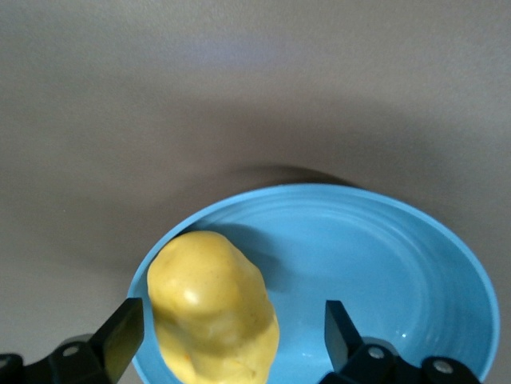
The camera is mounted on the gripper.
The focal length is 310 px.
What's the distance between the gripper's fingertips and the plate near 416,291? 99 mm
